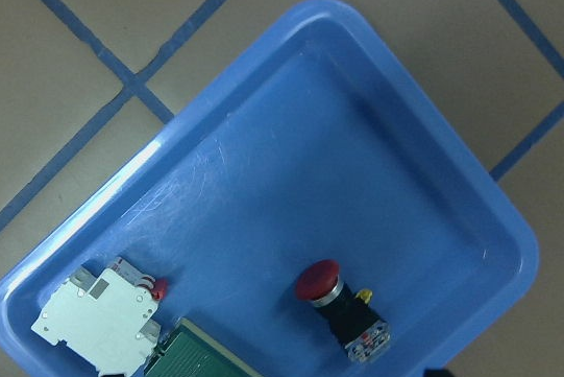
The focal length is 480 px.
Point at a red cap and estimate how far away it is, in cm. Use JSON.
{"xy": [319, 279], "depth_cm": 34.3}
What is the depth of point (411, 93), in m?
0.314
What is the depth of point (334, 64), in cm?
33.6
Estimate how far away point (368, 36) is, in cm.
30.7
